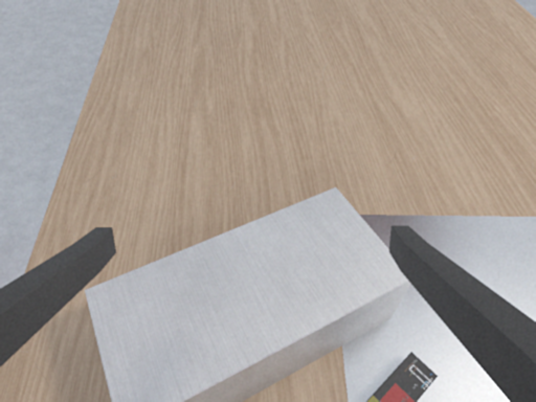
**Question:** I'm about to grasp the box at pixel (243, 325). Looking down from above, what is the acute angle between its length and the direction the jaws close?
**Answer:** 28 degrees

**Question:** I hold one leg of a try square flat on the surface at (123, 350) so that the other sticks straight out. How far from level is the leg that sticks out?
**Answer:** 90 degrees

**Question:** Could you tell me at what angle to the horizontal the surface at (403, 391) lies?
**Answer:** 0 degrees

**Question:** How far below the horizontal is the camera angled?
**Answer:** 50 degrees

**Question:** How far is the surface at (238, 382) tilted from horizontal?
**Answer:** 90 degrees

